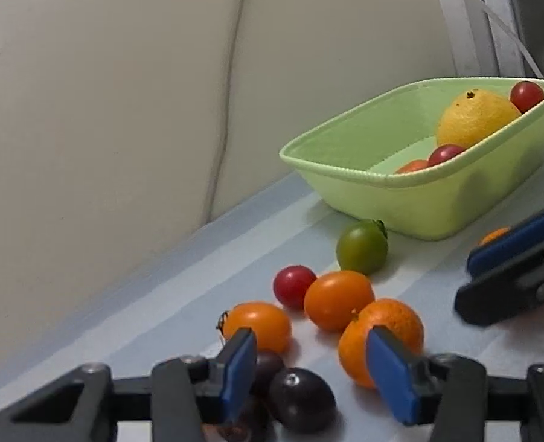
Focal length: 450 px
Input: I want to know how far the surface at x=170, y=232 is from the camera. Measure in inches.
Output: 17.5 in
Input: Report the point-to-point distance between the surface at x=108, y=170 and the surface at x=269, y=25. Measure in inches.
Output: 8.9 in
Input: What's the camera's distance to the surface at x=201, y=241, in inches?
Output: 16.4 in
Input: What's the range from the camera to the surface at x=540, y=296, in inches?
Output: 4.5 in
